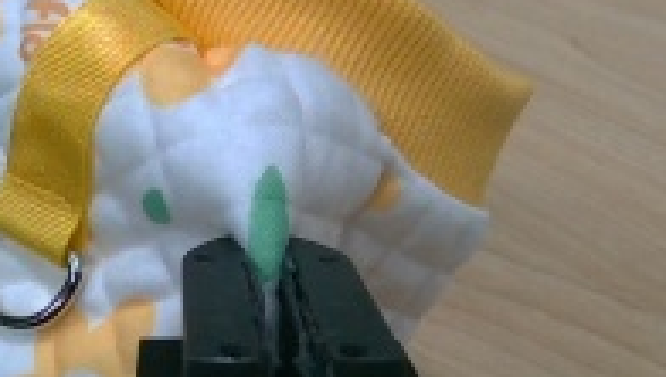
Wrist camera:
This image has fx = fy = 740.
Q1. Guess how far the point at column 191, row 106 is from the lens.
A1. 9.9 centimeters

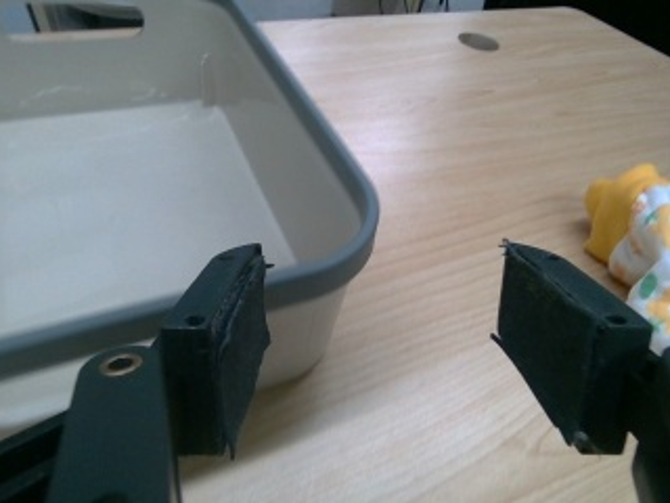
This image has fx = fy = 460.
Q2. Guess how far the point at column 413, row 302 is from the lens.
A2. 25.4 centimeters

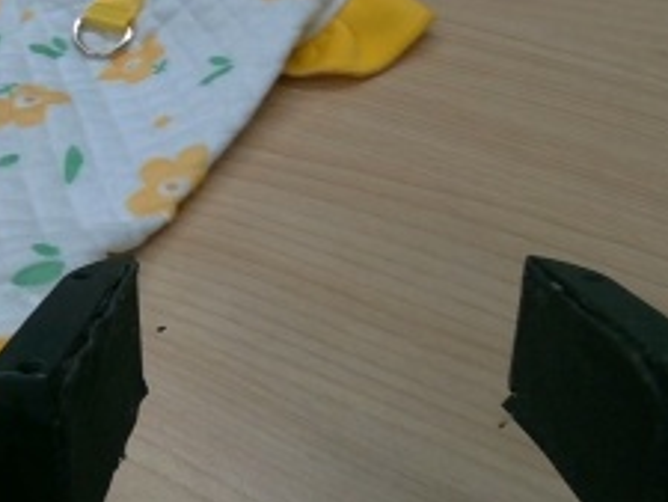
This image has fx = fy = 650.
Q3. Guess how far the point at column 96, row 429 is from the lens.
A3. 7.6 centimeters

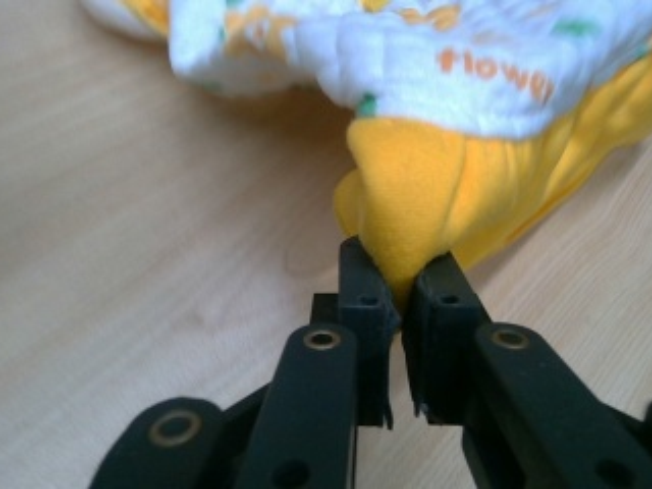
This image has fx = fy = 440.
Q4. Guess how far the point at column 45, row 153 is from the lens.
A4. 16.1 centimeters

